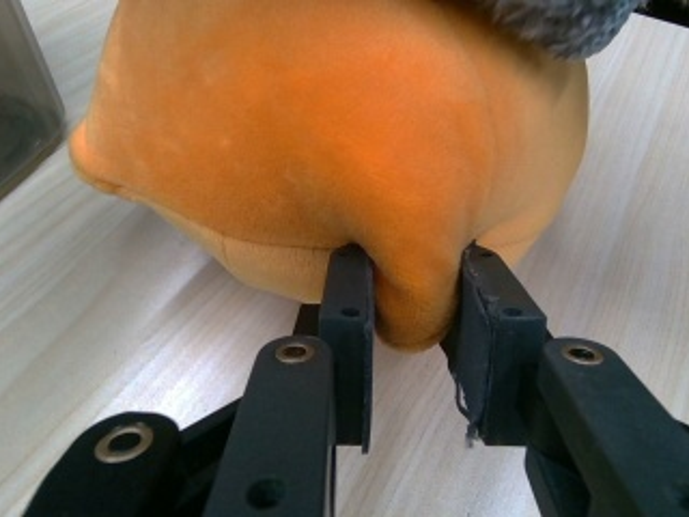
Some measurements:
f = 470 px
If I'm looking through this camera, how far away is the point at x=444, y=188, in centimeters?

about 8.3 cm

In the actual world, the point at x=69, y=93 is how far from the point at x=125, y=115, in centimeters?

about 16.0 cm

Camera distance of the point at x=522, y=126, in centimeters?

about 10.7 cm

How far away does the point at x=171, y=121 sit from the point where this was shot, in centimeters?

about 11.3 cm

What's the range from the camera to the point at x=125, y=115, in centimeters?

about 10.3 cm

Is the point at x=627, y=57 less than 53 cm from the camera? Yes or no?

yes

